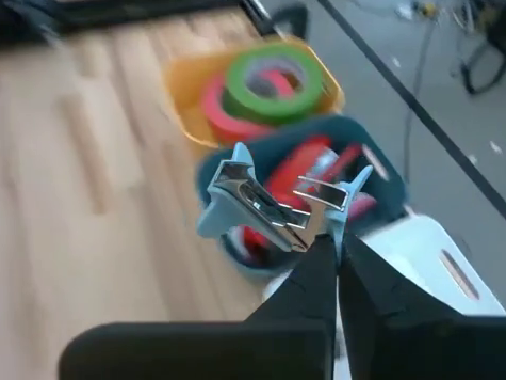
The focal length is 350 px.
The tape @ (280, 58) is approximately 11.6 cm in width.
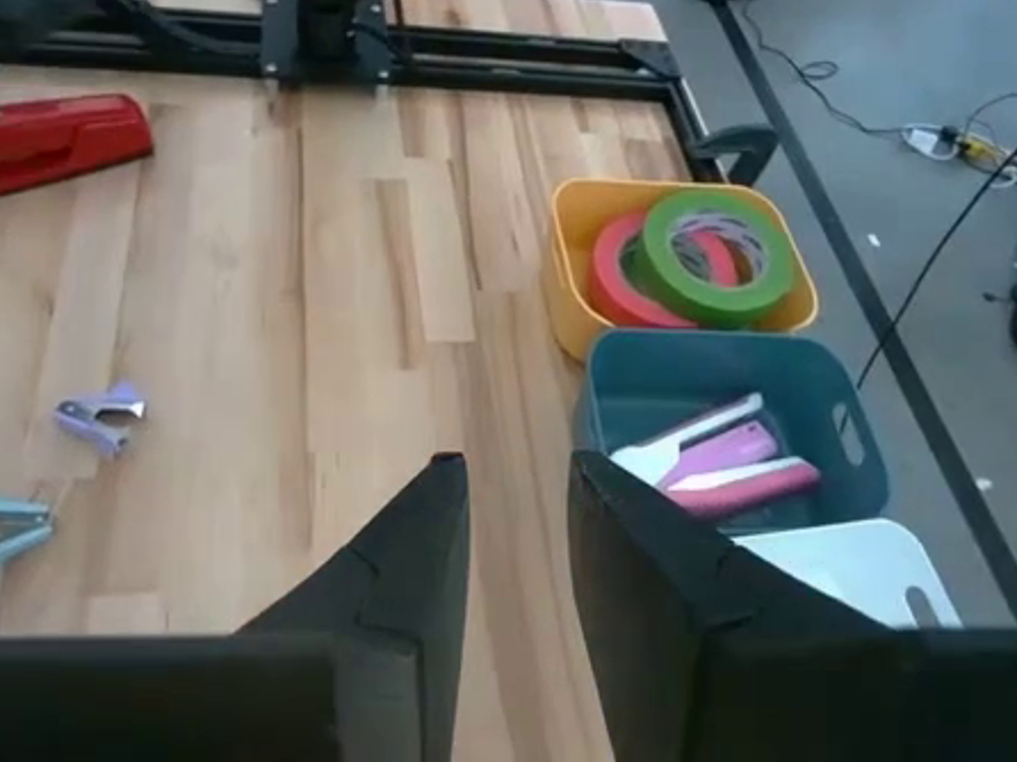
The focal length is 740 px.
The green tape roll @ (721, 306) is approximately 12.0 cm in width.
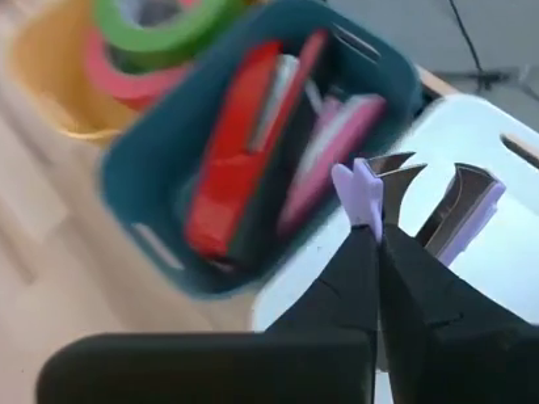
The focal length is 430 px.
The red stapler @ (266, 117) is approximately 6.1 cm in width.
